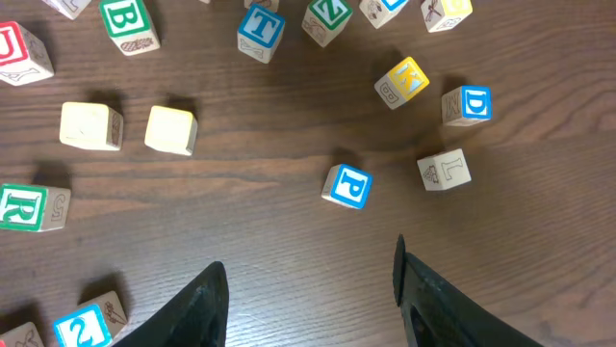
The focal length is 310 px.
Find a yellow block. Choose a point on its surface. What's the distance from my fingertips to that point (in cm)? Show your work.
Where the fingertips would meet: at (304, 287), depth ≈ 9.5 cm
Yellow block: at (407, 76), depth ≈ 27.2 cm
Ahead = object depth - fingertip depth = 27.2 - 9.5 = 17.7 cm
Right of the fingertips ≈ 9.0 cm
Down from the fingertips ≈ -11.8 cm
Distance = sqrt(ahead^2 + right^2 + down^2) = sqrt(17.7^2 + 9.0^2 + (-11.8)^2) = 23.1 cm
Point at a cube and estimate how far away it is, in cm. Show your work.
Position in the image: (26, 67)
Opposite edges: (27, 31), (27, 83)
Size in pixels = 83 - 31 = 52 px
True size ≈ 3.8 cm
Distance from the camera = focal length * true size / size in pixels = 310 * 3.8 / 52 = 22.7 cm
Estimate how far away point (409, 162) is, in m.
0.299
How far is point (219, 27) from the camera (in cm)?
27.5
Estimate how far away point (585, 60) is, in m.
0.350
